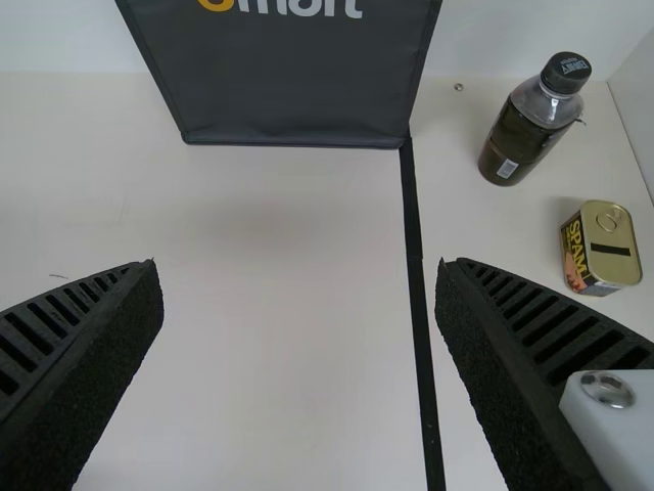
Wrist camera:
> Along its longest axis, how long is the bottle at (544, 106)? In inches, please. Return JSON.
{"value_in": 6.5}
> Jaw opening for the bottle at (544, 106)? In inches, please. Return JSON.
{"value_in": 2.8}
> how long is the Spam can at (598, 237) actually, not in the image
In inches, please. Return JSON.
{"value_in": 4.2}
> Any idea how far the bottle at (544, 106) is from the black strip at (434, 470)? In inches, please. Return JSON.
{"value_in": 14.9}
